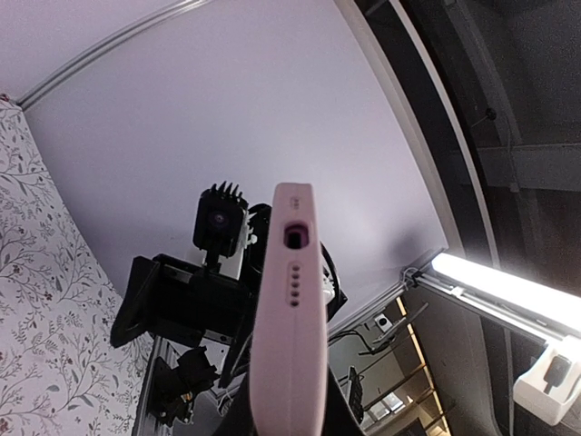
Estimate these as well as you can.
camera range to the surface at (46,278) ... 0.4 metres
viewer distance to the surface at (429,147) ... 2.6 metres
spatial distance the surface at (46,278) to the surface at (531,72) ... 2.6 metres
